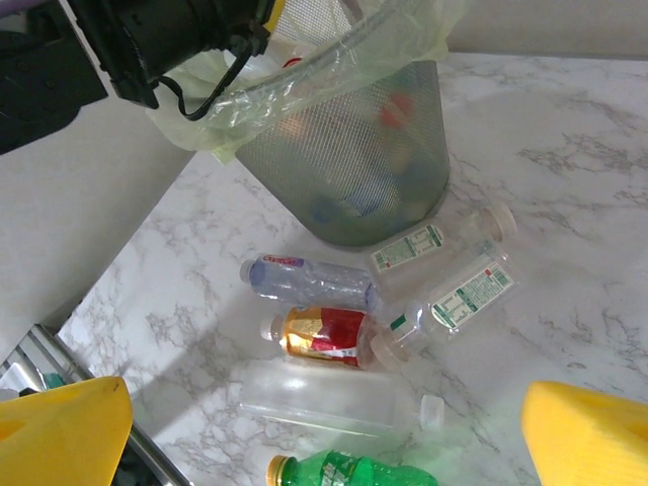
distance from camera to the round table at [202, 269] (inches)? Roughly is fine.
I can't see the round table here.

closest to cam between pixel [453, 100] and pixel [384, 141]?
pixel [384, 141]

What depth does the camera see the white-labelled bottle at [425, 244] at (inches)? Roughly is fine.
16 inches

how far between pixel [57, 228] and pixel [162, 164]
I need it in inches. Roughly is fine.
9 inches

